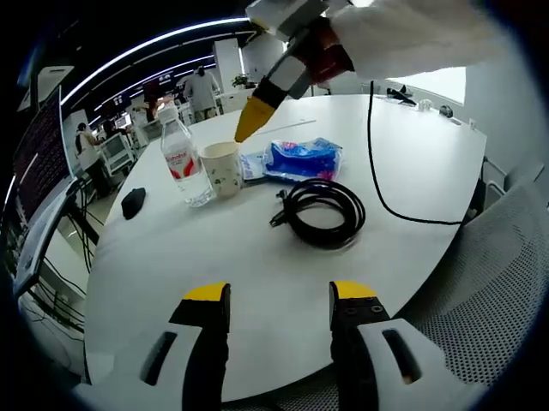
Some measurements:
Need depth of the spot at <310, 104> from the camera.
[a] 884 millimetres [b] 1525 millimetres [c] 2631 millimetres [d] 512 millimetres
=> [a]
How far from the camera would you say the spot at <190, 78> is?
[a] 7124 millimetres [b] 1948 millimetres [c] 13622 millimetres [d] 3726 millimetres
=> [b]
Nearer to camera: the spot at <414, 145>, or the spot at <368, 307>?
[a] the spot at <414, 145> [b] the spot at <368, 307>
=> [b]
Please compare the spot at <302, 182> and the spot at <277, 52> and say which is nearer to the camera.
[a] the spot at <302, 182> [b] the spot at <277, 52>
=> [a]
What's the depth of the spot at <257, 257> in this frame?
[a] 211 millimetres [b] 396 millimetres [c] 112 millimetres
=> [a]
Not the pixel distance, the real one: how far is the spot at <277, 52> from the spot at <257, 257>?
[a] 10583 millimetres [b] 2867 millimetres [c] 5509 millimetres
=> [c]
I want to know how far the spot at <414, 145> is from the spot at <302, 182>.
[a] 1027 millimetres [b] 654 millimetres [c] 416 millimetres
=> [c]
